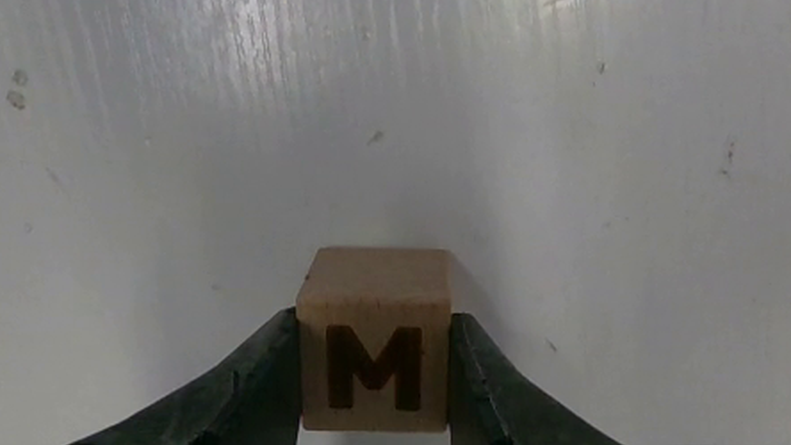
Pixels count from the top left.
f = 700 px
Is the M-marked wood block inside 1.3 inches of the manipulator's finger tips? (Y/N)
Answer:
Y
